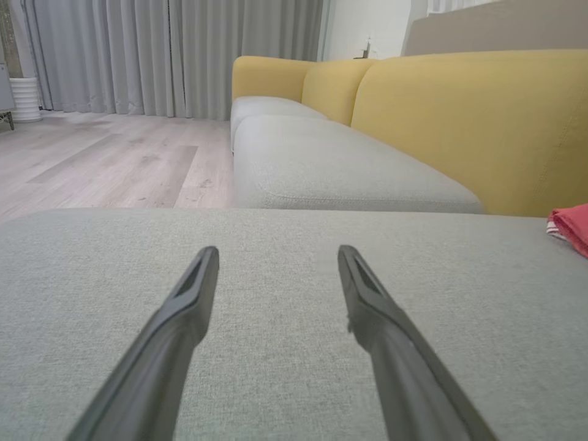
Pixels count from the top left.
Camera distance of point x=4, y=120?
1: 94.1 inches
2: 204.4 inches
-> 1: 94.1 inches
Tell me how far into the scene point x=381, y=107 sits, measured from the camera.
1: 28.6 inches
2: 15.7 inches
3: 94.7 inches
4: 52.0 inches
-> 4: 52.0 inches
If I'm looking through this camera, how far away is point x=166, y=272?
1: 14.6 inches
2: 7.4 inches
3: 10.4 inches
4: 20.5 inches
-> 3: 10.4 inches
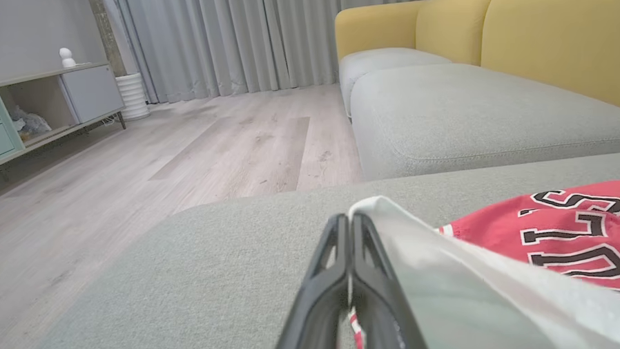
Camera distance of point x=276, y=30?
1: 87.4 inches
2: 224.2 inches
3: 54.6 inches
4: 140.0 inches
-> 4: 140.0 inches
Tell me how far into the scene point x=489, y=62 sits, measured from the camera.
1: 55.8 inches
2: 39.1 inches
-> 1: 55.8 inches
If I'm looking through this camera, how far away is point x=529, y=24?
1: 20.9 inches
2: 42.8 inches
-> 2: 42.8 inches
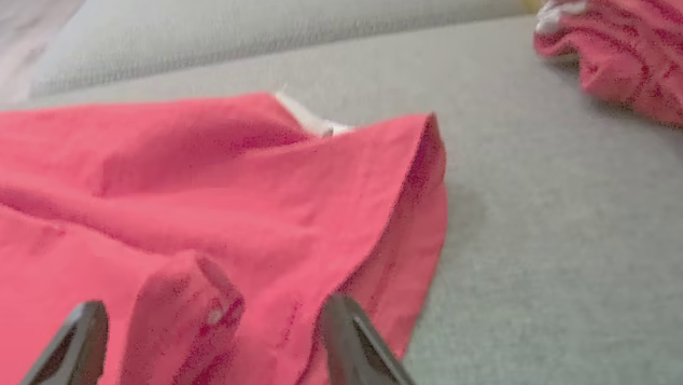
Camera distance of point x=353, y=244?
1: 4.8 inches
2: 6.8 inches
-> 2: 6.8 inches
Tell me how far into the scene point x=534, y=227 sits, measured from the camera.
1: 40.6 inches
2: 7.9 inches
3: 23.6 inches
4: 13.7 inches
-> 2: 7.9 inches
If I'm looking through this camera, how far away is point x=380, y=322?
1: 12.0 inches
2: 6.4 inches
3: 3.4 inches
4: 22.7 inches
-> 2: 6.4 inches
